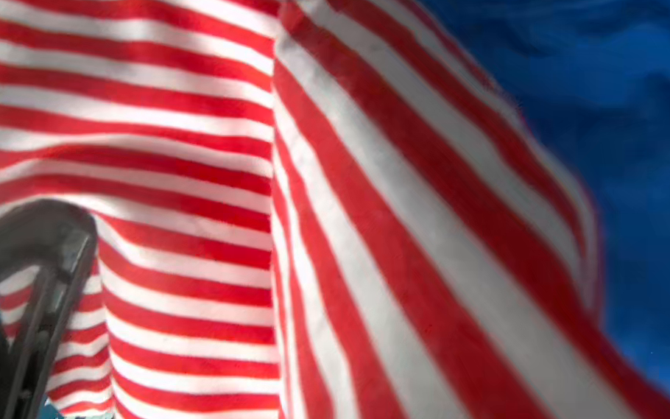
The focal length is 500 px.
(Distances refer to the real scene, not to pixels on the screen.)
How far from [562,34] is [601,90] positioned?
26mm

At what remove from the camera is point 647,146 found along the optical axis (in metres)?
0.179

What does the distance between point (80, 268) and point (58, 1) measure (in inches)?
2.39

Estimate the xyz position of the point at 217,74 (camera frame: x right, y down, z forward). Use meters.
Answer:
(-0.028, -0.031, 0.117)

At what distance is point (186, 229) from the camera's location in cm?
11.7

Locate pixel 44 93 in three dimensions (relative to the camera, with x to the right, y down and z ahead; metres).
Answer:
(-0.068, -0.026, 0.113)

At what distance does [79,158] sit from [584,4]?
0.187m

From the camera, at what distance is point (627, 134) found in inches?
7.30

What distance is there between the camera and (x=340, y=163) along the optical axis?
0.290 ft

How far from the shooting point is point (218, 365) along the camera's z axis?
12.1 centimetres

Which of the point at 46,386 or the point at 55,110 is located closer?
the point at 55,110

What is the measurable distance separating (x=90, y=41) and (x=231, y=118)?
0.124 ft

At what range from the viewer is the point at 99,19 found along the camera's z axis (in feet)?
0.375

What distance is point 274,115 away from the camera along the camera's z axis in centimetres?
11.1

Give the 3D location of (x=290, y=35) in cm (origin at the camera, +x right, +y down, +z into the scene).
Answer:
(-1.0, -3.8, 11.1)

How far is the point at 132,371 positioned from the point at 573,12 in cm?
19.5

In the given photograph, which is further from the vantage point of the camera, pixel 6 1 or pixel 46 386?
pixel 46 386

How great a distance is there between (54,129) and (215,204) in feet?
0.141

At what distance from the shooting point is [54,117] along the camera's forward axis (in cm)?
11.5

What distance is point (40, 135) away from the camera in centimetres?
11.7
